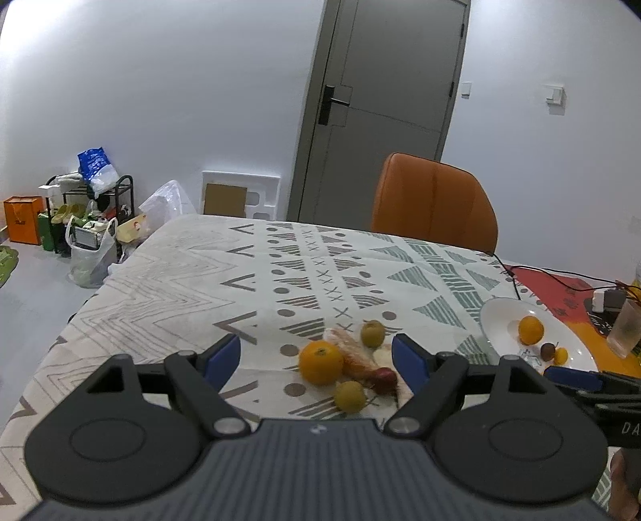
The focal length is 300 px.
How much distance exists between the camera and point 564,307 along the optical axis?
1.605 feet

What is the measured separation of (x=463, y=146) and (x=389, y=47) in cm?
73.5

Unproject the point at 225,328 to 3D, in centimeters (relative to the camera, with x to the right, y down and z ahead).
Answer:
(-9.1, 6.0, 27.9)

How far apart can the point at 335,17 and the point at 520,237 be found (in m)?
1.509

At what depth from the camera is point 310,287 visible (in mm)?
381

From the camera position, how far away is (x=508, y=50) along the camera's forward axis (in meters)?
0.985

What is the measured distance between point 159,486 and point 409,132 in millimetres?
1903

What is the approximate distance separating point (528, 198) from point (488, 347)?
109.8cm

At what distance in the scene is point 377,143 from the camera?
1.649 meters

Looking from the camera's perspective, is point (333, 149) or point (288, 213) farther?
point (288, 213)

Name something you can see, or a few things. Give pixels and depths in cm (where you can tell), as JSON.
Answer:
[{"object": "orange chair", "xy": [435, 200], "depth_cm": 87.3}, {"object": "clear glass", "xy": [625, 329]}]

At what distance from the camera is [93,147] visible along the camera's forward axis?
138.0 cm

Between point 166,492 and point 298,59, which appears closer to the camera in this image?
point 166,492

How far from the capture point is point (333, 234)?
0.546 metres

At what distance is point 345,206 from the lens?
1.818 metres

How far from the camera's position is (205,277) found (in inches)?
14.12

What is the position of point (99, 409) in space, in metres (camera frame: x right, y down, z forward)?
(-0.055, 0.036, 0.053)

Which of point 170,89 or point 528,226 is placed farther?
point 170,89
